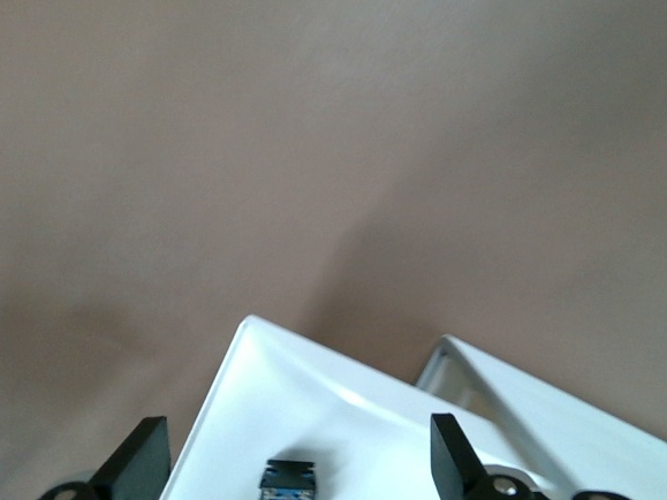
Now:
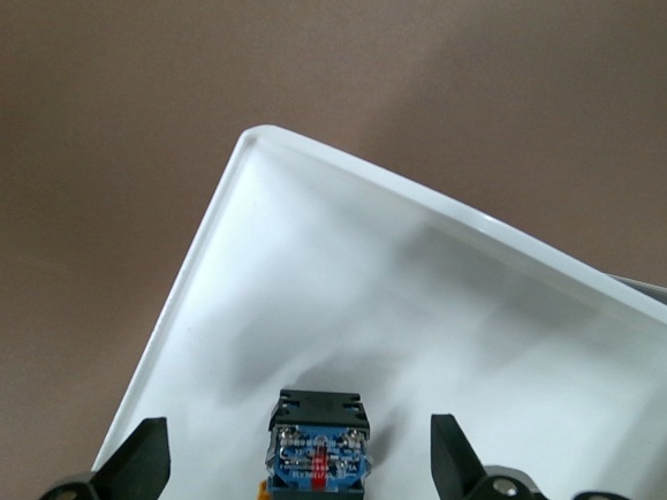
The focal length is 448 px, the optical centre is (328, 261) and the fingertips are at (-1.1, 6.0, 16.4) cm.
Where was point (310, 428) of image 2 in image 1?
[281, 490]
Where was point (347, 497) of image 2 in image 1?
out of view
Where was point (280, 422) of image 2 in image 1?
[264, 486]
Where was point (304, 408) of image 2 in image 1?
[279, 474]
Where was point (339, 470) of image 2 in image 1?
out of view
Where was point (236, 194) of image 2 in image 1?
[239, 355]
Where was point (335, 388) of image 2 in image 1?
[300, 459]
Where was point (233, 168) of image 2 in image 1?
[238, 339]
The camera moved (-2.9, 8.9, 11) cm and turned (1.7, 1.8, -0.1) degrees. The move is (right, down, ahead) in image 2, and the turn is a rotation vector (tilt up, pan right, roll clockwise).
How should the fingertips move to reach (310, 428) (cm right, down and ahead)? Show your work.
Match in image 1: (281, 490)
Lens distortion: small
Corrected for the turn = (281, 490) rotated by (-1.7, -1.8, 0.1) degrees = (265, 508)
Parallax in y = 508 - 428 = 80 px
Pixels from centre = 508 - 261 = 247 px
Depth = (focal length · move down - pixels from centre · move ahead) / parallax = (448 · 8.9 - 247 · 11) / 80 = (3987.2 - 2717) / 80 = 1270.2 / 80 = 15.9 cm
Right of the camera = (x - centre x) · depth / focal length = (310 - 328) · 15.9 / 448 = -0.6 cm
Down from the camera = (y - centre y) · depth / focal length = (428 - 261) · 15.9 / 448 = 5.9 cm
Offset = (right, down, depth) - fingertips = (-0.6, 5.9, 15.9) - (-1.1, 6.0, 16.4) = (0.5, -0.1, -0.5) cm
Is that point where the fingertips would close? yes
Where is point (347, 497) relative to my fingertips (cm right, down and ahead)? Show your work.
Match in image 1: out of view, so can't triangulate
Depth by eye ≈ 15.1 cm
Right of the camera = (x - centre x) · depth / focal length = (347 - 328) · 15.1 / 448 = 0.6 cm
Down from the camera = (y - centre y) · depth / focal length = (497 - 261) · 15.1 / 448 = 8.0 cm
Offset = (right, down, depth) - fingertips = (0.6, 8.0, 15.1) - (-1.1, 6.0, 16.4) = (1.7, 2.0, -1.3) cm
Is that point where the fingertips would close? no
